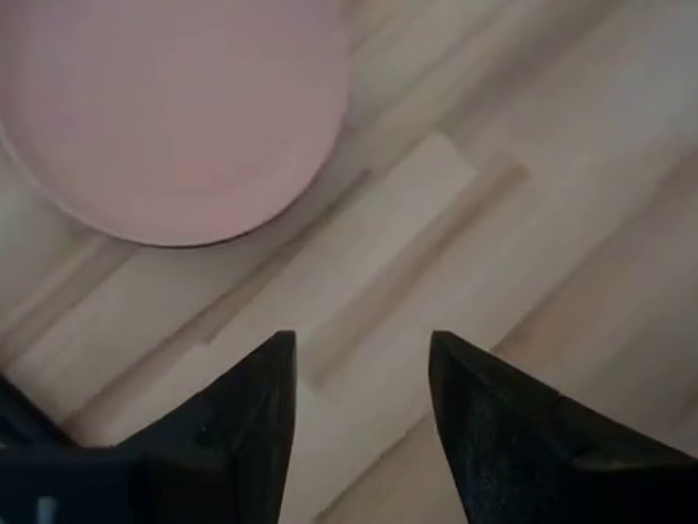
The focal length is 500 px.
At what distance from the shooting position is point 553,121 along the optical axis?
1.115 ft

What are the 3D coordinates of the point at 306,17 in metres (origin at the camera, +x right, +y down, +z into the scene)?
(-0.027, -0.152, 0.313)

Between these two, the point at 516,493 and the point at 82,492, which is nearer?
the point at 82,492

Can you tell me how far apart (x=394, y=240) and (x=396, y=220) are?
1.3 cm

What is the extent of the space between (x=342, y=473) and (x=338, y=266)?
138mm

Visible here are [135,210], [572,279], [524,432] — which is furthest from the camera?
[572,279]

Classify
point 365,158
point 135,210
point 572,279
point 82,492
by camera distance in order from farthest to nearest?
point 572,279, point 365,158, point 135,210, point 82,492

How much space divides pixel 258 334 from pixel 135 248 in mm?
94

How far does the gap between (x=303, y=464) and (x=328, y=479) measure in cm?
2.0

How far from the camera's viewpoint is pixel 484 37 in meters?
0.33

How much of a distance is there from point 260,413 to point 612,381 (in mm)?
354

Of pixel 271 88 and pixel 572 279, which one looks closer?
pixel 271 88

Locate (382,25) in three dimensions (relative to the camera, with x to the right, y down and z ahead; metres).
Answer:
(0.021, -0.150, 0.320)

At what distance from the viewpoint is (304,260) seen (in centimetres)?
32.0

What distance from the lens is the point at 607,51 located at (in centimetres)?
34.3

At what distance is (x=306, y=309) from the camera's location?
0.32 m

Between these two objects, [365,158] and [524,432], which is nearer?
[524,432]

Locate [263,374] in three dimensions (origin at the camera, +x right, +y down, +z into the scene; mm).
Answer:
(-14, 18, 81)

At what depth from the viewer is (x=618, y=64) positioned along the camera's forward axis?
34.4 centimetres

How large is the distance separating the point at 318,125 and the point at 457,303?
0.15 metres

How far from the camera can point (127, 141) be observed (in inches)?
11.84

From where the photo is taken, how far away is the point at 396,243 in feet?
1.08

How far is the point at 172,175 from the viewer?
30.6 centimetres
